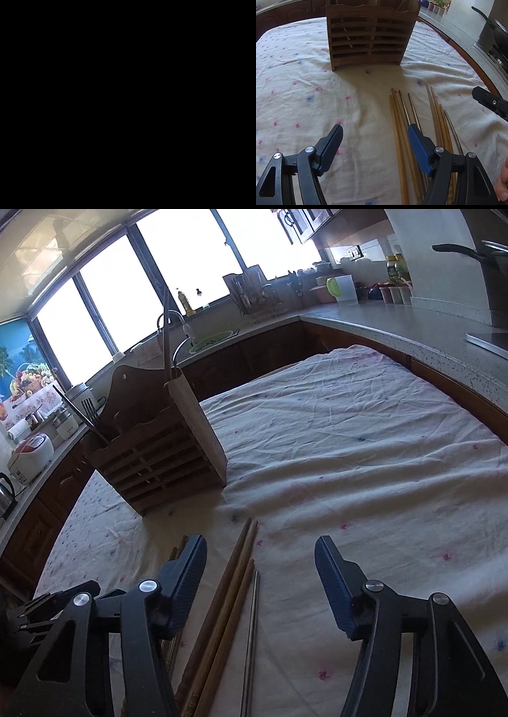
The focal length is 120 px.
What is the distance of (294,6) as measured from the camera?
61.3 cm

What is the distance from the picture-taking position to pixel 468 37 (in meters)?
0.50

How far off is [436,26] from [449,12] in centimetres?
41.4

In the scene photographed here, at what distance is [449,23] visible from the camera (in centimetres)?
62.5

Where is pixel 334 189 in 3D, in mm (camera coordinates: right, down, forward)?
(-49, 95, 98)

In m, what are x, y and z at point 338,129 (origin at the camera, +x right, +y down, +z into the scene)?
(-0.038, 0.024, 0.101)

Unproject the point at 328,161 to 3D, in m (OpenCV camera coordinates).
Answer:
(-0.038, 0.044, 0.075)

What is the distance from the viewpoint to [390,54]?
0.701ft

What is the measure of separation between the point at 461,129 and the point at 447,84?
10.8 cm

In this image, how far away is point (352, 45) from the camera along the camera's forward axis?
0.17 metres

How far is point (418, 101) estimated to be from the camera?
19.4cm

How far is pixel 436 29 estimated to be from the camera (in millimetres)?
481

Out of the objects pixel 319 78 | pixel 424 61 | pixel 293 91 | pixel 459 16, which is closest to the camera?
pixel 293 91

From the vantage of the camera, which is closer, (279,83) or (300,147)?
(300,147)

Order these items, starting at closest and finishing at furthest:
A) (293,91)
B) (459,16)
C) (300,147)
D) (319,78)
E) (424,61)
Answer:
(300,147) → (293,91) → (319,78) → (424,61) → (459,16)

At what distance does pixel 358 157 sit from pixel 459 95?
0.24m

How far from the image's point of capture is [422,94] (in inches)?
8.07

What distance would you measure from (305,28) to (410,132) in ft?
1.38

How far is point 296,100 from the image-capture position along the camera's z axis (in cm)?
14.6

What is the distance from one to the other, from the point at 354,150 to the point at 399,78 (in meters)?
0.14

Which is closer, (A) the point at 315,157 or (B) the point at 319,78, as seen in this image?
(A) the point at 315,157

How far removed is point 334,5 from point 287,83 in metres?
0.15

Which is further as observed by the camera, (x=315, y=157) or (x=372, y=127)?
(x=372, y=127)
